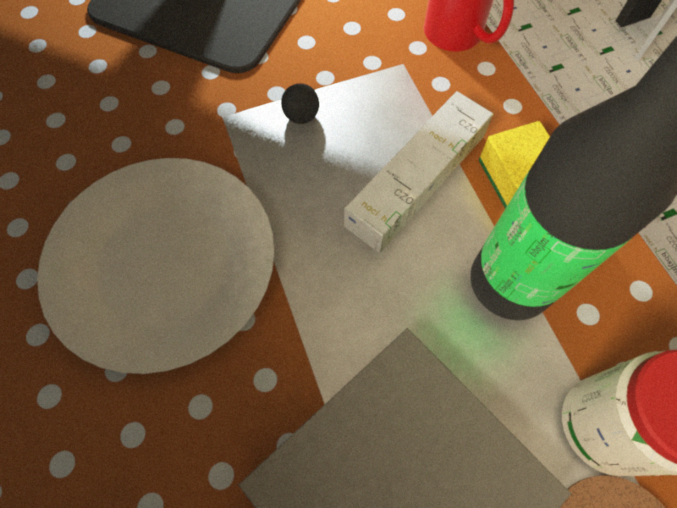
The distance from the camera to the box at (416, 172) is 47.0 cm.
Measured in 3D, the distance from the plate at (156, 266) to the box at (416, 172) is 25.2 cm.
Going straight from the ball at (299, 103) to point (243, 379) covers 26.6 cm.
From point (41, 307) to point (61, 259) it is 4.7 cm.
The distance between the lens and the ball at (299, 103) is 50.5 cm.
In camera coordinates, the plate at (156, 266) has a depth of 46.9 cm.
